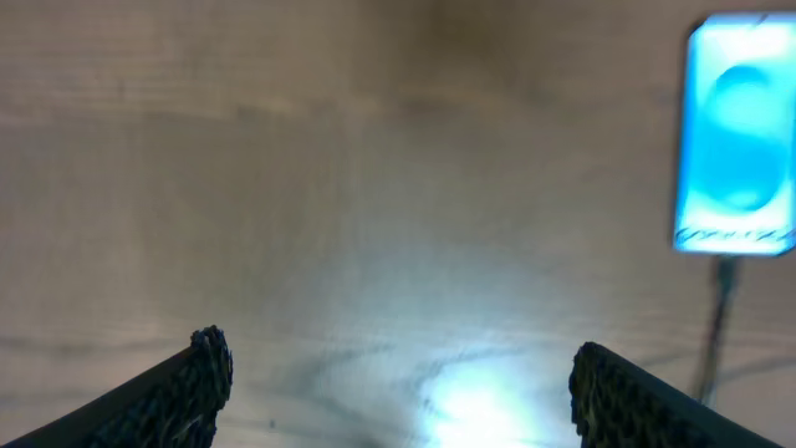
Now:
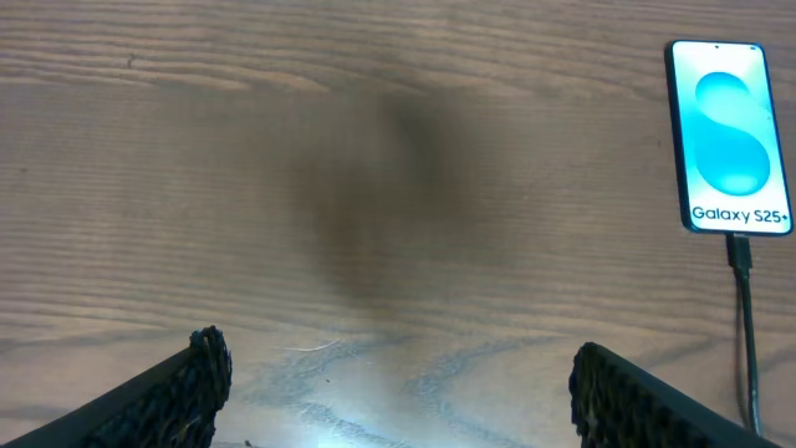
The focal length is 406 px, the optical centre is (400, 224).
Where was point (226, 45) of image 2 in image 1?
[204, 66]
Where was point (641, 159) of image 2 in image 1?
[633, 174]
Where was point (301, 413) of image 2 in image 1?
[309, 404]
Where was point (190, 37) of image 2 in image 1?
[169, 60]
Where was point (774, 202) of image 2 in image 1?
[775, 220]
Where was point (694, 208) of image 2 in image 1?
[682, 229]
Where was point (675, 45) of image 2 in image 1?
[696, 31]
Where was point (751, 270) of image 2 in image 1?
[734, 289]
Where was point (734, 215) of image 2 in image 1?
[726, 235]
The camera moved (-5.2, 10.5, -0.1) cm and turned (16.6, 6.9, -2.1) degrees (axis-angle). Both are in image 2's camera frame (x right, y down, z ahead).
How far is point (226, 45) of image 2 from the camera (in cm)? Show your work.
Match in image 1: (204, 66)
Lens distortion: small
Corrected for the turn = (204, 66) rotated by (-16.6, -6.9, 2.1) degrees = (160, 177)
Parallax in y = 177 - 45 = 132 px
Pixels from centre = 177 - 224 = -47 px
Depth = (focal length * move down - pixels from centre * move ahead) / parallax = (406 * 10.5 - (-47) * (-0.1)) / 132 = (4263 - 4.7) / 132 = 4258.3 / 132 = 32.3 cm
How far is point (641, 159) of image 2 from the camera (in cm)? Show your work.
Match in image 1: (633, 174)
Lens distortion: small
Corrected for the turn = (633, 174) rotated by (-16.6, -6.9, 2.1) degrees = (573, 299)
Parallax in y = 299 - 159 = 140 px
Pixels from centre = 299 - 224 = 75 px
Depth = (focal length * move down - pixels from centre * move ahead) / parallax = (406 * 10.5 - 75 * (-0.1)) / 140 = (4263 - (-7.5)) / 140 = 4270.5 / 140 = 30.5 cm
